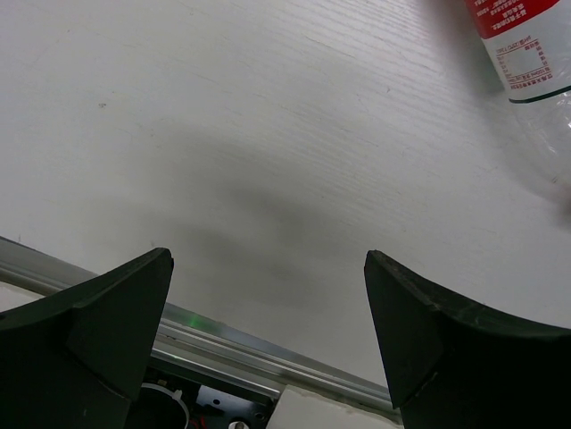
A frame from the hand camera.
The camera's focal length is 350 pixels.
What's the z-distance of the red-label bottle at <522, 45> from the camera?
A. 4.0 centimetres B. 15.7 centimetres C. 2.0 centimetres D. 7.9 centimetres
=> B. 15.7 centimetres
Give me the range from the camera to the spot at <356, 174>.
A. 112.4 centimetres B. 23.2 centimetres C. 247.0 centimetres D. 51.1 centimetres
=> B. 23.2 centimetres
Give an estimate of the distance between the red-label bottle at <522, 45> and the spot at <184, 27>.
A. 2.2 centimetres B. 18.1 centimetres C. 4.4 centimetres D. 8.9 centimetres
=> B. 18.1 centimetres
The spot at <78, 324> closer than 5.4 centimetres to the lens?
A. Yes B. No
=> B. No
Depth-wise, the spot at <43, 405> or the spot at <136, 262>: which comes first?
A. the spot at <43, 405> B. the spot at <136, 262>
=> A. the spot at <43, 405>
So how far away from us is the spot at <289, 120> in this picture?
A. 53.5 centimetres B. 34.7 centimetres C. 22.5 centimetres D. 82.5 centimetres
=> C. 22.5 centimetres
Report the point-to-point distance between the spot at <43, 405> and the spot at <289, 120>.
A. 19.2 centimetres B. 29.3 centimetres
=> A. 19.2 centimetres
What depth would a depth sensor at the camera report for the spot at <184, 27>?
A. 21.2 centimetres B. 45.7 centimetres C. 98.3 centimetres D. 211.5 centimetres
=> A. 21.2 centimetres
